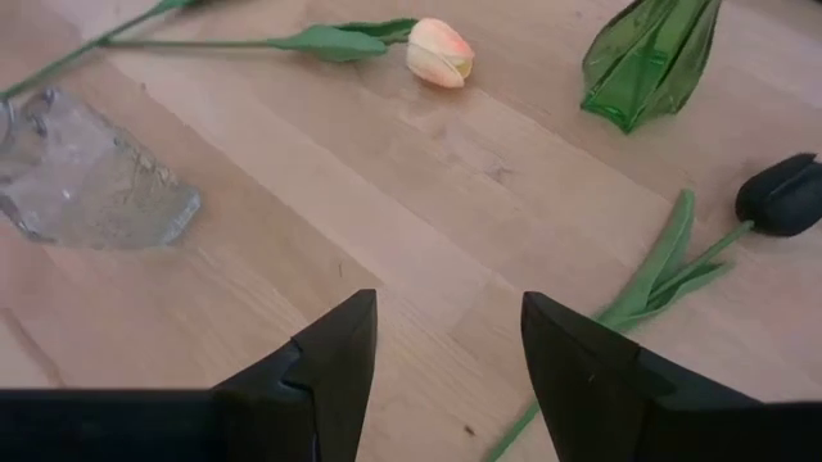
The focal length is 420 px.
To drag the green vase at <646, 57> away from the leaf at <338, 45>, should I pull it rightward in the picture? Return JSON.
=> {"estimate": "yes"}
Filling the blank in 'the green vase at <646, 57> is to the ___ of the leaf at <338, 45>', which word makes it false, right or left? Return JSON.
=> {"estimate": "left"}
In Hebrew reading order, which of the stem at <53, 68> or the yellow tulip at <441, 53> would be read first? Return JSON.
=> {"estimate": "the yellow tulip"}
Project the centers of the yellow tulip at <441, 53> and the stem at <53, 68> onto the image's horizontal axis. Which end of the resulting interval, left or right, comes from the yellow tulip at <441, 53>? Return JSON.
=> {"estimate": "right"}
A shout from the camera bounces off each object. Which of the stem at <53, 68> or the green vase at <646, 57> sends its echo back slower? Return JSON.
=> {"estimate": "the stem"}
